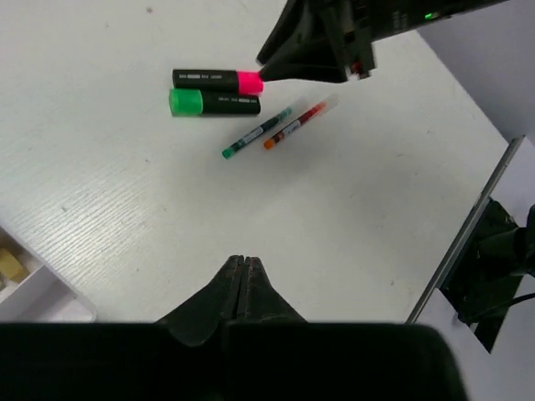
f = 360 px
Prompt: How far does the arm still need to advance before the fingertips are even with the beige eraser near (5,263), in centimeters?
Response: approx. 7.4 cm

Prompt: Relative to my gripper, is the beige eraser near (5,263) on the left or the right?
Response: left

